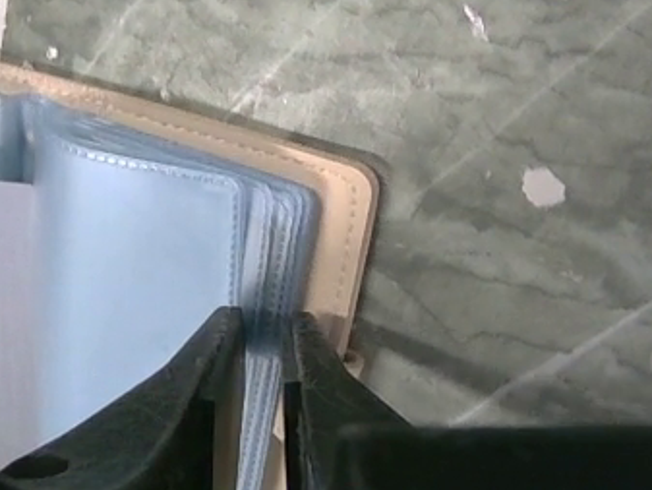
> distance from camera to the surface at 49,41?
Roughly 0.16 meters.
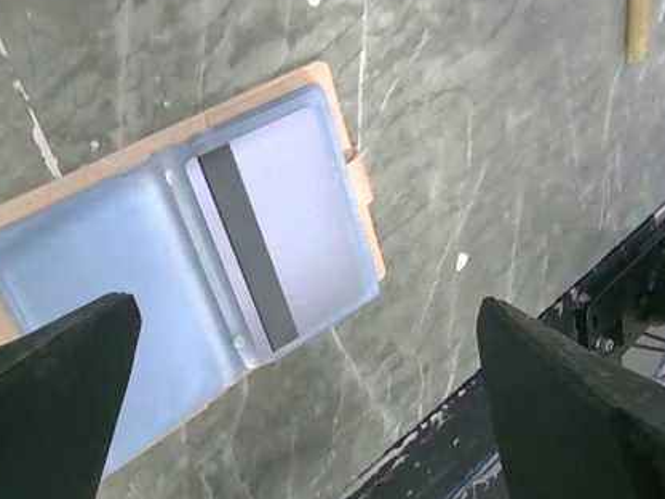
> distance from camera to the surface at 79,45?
Roughly 0.19 meters.
